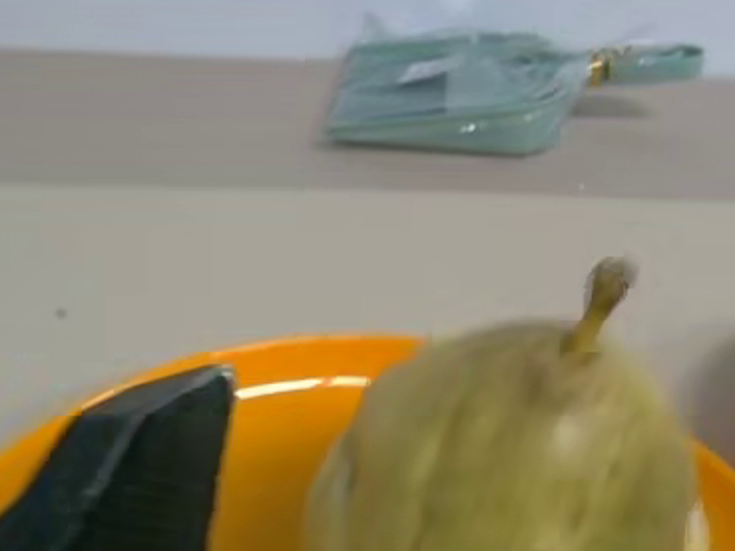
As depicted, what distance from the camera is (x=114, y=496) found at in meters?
0.068

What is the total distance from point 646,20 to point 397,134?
9.17 inches

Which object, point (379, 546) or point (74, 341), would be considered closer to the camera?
point (379, 546)

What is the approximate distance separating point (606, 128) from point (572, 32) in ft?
0.371

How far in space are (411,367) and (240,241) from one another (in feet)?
0.636

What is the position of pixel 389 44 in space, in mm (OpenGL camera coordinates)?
(15, 147, -512)

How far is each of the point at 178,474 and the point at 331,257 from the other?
0.221 m

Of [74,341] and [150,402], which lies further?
[74,341]

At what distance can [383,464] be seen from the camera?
0.117 metres

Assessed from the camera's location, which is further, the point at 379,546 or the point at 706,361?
the point at 706,361

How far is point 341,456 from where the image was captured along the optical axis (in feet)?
0.429

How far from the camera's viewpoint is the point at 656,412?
12.0cm

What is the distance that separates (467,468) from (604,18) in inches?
18.97

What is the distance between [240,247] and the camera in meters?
0.306

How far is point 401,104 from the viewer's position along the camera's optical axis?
427 millimetres

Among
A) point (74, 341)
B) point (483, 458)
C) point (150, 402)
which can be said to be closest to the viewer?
point (150, 402)

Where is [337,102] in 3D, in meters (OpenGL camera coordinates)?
(-0.016, 0.095, -0.446)

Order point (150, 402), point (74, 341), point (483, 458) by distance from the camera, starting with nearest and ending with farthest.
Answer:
1. point (150, 402)
2. point (483, 458)
3. point (74, 341)

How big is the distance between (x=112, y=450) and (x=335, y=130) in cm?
35.2

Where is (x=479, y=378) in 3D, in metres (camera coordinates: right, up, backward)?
(0.016, -0.015, -0.111)

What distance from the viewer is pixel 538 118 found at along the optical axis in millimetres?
409

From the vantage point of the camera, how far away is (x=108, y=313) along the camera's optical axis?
260 mm

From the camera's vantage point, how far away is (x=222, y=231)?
1.039 ft
